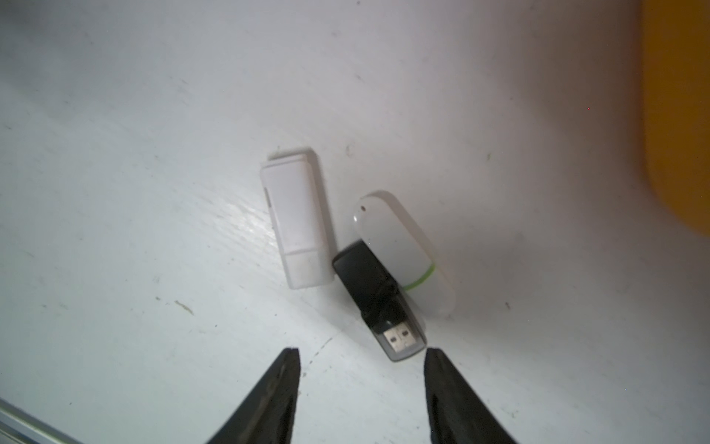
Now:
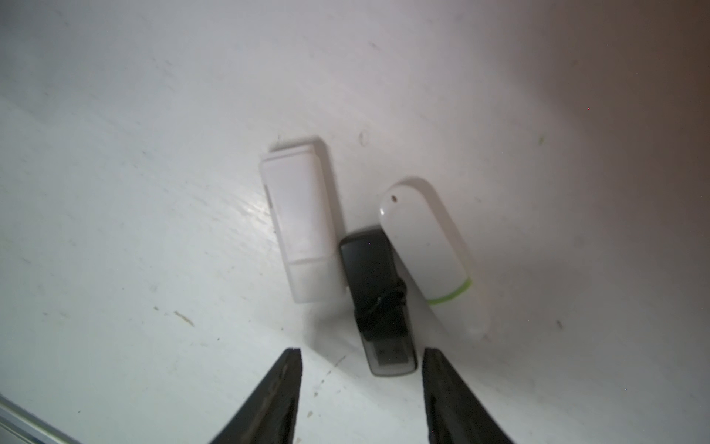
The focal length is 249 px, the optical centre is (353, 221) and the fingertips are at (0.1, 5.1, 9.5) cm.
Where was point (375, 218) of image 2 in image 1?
[352, 224]
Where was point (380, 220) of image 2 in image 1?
[354, 226]
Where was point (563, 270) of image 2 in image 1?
[507, 259]
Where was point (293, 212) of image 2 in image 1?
[288, 211]
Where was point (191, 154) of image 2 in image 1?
[199, 160]
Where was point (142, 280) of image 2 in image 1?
[145, 272]
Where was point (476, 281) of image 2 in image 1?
[441, 267]
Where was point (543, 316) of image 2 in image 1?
[495, 294]
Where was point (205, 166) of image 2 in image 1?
[212, 170]
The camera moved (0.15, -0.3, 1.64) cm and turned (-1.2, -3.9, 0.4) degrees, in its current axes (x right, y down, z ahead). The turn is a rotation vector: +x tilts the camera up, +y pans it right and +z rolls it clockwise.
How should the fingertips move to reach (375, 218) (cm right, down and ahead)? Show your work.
In image 1: (352, 224)
Lens distortion: small
Without the rotation = (352, 224) rotated by (1.2, 3.9, -0.4) degrees = (369, 219)
Parallax in x = 369 - 375 = -6 px, too small to triangulate
Depth ≈ 8.6 cm
Right of the camera = (x - centre x) × depth / focal length = (375 - 353) × 8.6 / 249 = 0.8 cm
Down from the camera = (y - centre y) × depth / focal length = (218 - 221) × 8.6 / 249 = -0.1 cm
Offset = (right, down, depth) - fingertips = (0.8, -0.1, 8.6) - (0.1, 5.1, 9.5) = (0.7, -5.2, -0.9) cm
Would the fingertips close on that exact spot? no
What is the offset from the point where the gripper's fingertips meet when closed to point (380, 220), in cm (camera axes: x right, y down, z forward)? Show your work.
In image 1: (354, 226)
Lens distortion: small
Without the rotation = (354, 226) rotated by (1.2, 3.9, -0.4) degrees = (371, 221)
Parallax in x = 371 - 380 = -9 px, too small to triangulate
Depth ≈ 8.4 cm
Right of the camera = (x - centre x) × depth / focal length = (380 - 353) × 8.4 / 249 = 0.9 cm
Down from the camera = (y - centre y) × depth / focal length = (220 - 221) × 8.4 / 249 = 0.0 cm
Offset = (right, down, depth) - fingertips = (0.9, 0.0, 8.4) - (0.1, 5.1, 9.5) = (0.8, -5.1, -1.1) cm
Would the fingertips close on that exact spot? no
